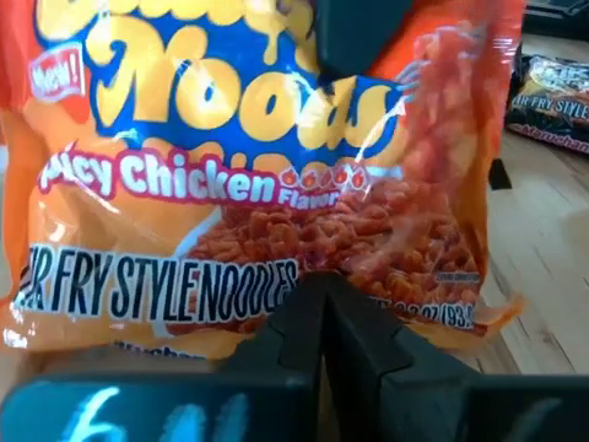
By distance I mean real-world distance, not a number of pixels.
The Euclidean distance from point (409,289) to point (318,327) measures 4.1 cm.
The estimated depth of point (448,166) from the camera is 10.8 cm.
The estimated depth of point (566,366) from the camera is 10.4 cm.
